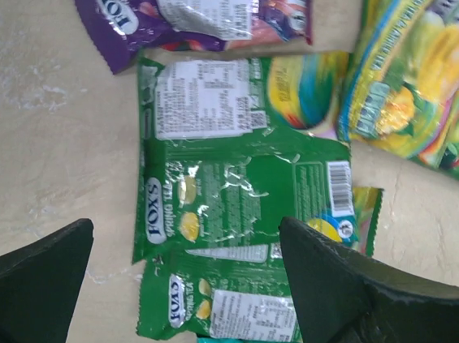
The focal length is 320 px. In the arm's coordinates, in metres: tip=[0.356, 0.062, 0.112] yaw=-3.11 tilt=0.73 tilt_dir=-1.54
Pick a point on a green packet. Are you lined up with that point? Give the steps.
Green packet: pixel (234, 160)
Spot straight below the gripper: (189, 203)
Gap right in the picture: about 0.029 m
Gap up in the picture: about 0.027 m
Picture right, in the arm's axes = (cos(yaw), sin(yaw)) = (cos(-3.11), sin(-3.11)) = (-1.000, -0.032)
Picture up, in the arm's axes = (-sin(yaw), cos(yaw)) = (0.032, -1.000)
Move = gap right * picture right + gap up * picture up = 0.029 * (-1.000, -0.032) + 0.027 * (0.032, -1.000) = (-0.028, -0.028) m
Goal = tip + move = (0.356, 0.062) + (-0.028, -0.028) = (0.328, 0.034) m
Distance to move = sqrt((-0.028)^2 + (-0.028)^2) = 0.040 m
Lined up (within 0.02 m)? 0.040 >= 0.02, so no
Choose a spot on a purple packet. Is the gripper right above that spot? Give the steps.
Purple packet: pixel (131, 12)
Spot straight below the gripper: (189, 203)
Gap right in the picture: about -0.039 m
Gap up in the picture: about 0.122 m
Picture right, in the arm's axes = (cos(yaw), sin(yaw)) = (cos(-3.11), sin(-3.11)) = (-1.000, -0.032)
Picture up, in the arm's axes = (-sin(yaw), cos(yaw)) = (0.032, -1.000)
Move = gap right * picture right + gap up * picture up = -0.039 * (-1.000, -0.032) + 0.122 * (0.032, -1.000) = (0.043, -0.121) m
Goal = tip + move = (0.356, 0.062) + (0.043, -0.121) = (0.399, -0.059) m
Distance to move = sqrt(0.043^2 + (-0.121)^2) = 0.128 m
Lined up (within 0.02 m)? 0.128 >= 0.02, so no
